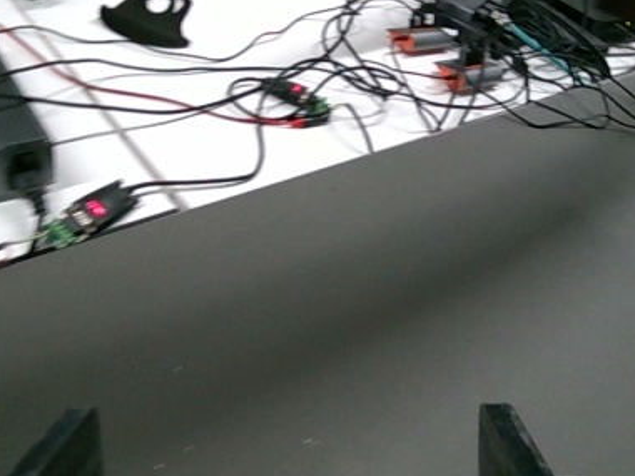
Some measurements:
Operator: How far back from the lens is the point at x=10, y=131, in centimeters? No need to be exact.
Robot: About 56 cm.
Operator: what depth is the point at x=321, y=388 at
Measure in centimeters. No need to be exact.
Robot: 51 cm, roughly.
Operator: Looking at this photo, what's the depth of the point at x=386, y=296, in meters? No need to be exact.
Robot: The point at x=386, y=296 sits about 0.59 m away.
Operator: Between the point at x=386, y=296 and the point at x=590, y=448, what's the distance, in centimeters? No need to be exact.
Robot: 21 cm
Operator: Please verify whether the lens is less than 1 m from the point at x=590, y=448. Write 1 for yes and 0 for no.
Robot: 1
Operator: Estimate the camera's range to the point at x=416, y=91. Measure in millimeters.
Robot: About 892 mm from the camera.
